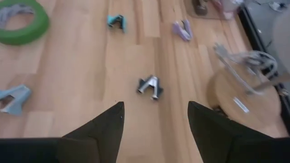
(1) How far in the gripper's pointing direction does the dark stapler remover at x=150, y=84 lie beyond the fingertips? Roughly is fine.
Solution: Roughly 19 cm
